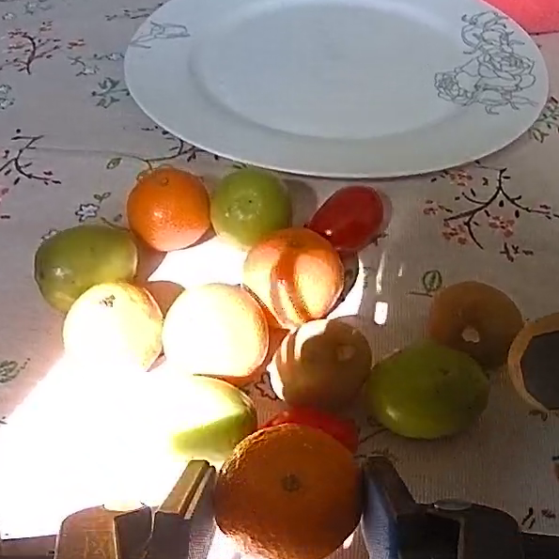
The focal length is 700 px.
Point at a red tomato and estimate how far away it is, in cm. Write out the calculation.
Location: (352, 215)
Opposite edges: (328, 198), (375, 235)
Apparent span = √((375 − 328)² + (235 − 198)²) = 60 px
Real span ≈ 2.1 cm
Distance = focal length × real span / apparent span = 700 × 2.1 / 60 = 24.5 cm
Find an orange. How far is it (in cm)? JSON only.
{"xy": [290, 487], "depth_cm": 13.7}
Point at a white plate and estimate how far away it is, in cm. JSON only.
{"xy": [348, 71], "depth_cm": 32.9}
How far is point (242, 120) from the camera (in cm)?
29.7
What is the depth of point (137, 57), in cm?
32.0
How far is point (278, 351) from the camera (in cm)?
20.3
